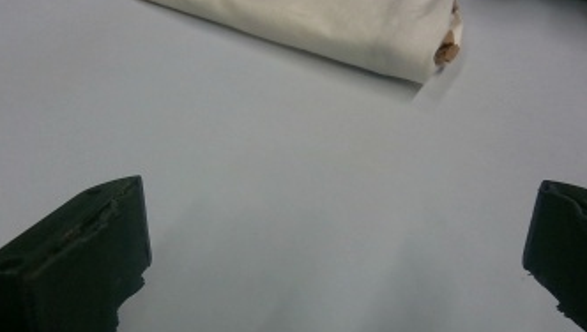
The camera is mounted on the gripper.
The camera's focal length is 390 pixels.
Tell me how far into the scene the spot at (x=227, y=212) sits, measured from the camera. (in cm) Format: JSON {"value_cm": 16.2}
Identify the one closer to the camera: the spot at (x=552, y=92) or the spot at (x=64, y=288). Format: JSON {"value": "spot at (x=64, y=288)"}
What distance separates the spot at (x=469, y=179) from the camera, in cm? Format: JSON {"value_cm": 17.9}
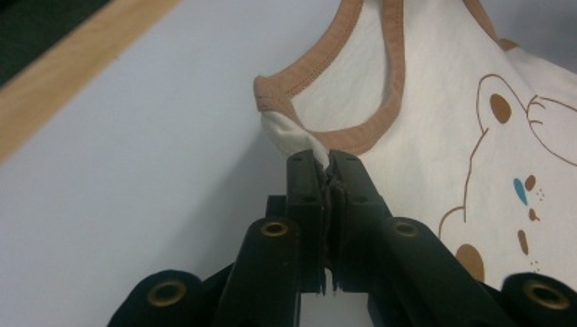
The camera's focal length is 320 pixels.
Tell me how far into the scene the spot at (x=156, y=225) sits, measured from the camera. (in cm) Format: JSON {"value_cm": 22.4}
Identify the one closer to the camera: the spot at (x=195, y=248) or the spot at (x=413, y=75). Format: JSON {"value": "spot at (x=413, y=75)"}
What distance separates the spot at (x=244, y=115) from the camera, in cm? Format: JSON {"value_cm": 26.7}
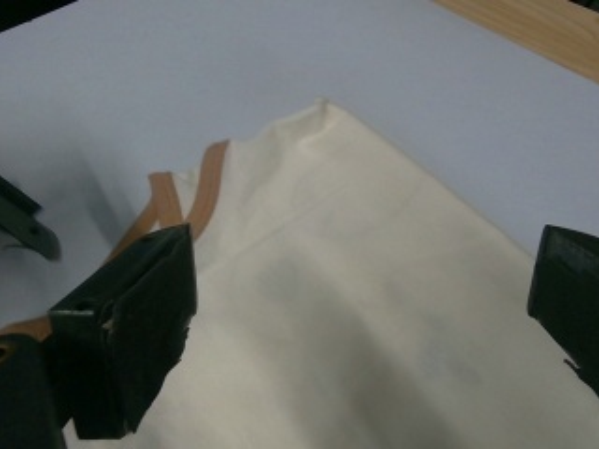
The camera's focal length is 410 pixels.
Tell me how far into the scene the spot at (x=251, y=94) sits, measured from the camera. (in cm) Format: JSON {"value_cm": 26.6}
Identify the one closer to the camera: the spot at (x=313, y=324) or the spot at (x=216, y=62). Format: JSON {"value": "spot at (x=313, y=324)"}
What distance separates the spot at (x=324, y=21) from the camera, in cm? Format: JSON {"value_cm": 30.0}
